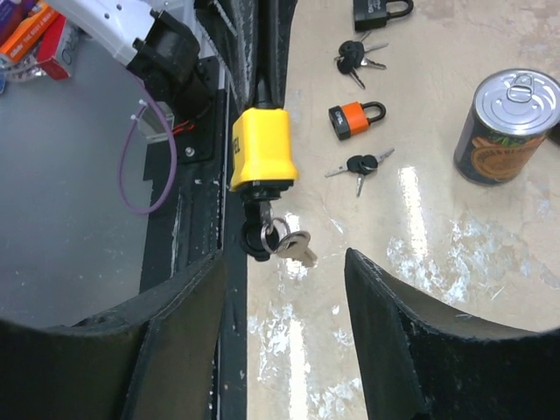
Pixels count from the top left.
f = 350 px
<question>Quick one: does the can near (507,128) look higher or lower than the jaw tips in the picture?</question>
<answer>higher</answer>
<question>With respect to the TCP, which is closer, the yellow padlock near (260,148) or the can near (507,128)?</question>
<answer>the yellow padlock</answer>
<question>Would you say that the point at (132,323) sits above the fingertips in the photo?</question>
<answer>no</answer>
